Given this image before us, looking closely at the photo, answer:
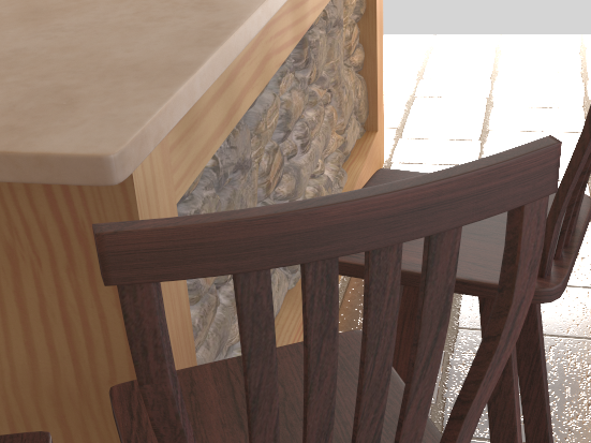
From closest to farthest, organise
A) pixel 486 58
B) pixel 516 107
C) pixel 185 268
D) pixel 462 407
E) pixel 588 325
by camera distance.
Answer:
pixel 185 268 < pixel 462 407 < pixel 588 325 < pixel 516 107 < pixel 486 58

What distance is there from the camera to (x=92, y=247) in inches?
60.3

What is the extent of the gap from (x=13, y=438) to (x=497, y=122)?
11.6ft

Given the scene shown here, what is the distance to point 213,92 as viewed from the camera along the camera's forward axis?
1817 mm

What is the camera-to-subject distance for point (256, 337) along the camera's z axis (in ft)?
2.64

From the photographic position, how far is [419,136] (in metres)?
4.35

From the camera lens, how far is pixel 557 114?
4493 mm

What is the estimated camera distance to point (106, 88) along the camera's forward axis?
125 cm

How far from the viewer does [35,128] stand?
1130mm

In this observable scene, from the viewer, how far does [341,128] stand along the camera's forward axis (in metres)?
3.40

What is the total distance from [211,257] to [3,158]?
43 centimetres

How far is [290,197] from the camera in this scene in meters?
2.70

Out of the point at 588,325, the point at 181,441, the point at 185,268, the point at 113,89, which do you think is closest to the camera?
the point at 185,268

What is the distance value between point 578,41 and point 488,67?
25.6 inches

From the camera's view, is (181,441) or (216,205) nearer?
(181,441)

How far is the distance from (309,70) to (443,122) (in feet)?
5.82

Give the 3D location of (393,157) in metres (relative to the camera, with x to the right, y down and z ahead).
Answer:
(0.42, -0.28, 4.16)

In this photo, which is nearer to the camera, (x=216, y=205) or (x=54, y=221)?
(x=54, y=221)

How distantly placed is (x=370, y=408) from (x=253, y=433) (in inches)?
4.5

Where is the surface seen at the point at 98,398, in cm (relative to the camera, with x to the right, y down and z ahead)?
(-36, 32, 168)

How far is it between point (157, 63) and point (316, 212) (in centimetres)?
65

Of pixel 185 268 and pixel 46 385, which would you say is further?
pixel 46 385

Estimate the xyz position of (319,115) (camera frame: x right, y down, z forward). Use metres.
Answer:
(0.07, -0.33, 3.00)
